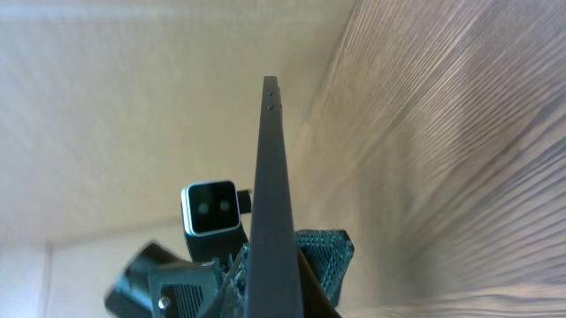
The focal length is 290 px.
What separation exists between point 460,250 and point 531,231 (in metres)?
0.082

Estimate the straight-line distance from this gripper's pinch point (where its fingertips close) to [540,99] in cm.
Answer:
25.4

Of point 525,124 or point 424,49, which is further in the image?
point 424,49

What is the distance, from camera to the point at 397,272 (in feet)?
1.391

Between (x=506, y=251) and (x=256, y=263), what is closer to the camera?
(x=256, y=263)

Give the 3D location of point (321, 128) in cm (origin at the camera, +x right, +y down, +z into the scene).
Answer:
(7.8, -5.6, 55.3)

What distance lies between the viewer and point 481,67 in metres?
0.259

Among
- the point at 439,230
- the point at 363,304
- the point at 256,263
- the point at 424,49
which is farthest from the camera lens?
the point at 363,304

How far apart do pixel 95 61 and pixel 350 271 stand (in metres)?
0.538

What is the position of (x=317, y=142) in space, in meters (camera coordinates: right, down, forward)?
(0.073, -0.031, 0.579)

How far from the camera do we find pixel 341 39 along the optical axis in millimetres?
441

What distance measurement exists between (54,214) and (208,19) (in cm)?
59.0

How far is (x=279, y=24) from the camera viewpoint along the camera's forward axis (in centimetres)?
38.9

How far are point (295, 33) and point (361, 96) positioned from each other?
0.132 meters

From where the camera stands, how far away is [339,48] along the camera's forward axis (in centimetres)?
45.0

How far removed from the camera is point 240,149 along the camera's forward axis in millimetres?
633

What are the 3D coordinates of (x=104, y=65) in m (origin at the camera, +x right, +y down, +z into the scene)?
(-0.224, -0.117, 0.363)

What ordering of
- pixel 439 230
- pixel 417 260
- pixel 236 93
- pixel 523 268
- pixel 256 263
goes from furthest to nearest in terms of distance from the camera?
pixel 236 93, pixel 417 260, pixel 439 230, pixel 523 268, pixel 256 263

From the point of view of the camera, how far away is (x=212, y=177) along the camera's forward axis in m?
0.704

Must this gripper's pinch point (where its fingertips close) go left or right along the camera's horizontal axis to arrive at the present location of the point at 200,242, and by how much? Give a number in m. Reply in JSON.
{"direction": "left", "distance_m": 0.063}

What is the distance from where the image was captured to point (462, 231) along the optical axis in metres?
0.310

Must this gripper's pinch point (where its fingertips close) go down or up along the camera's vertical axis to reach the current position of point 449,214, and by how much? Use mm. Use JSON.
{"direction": "down", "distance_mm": 29}

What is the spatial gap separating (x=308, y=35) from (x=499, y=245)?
0.346 meters

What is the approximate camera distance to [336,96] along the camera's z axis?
0.484m

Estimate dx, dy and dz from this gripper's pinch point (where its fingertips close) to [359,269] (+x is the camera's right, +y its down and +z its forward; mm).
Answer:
(144, 171, 429)

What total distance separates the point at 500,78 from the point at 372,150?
0.195m

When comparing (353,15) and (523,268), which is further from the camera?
(353,15)
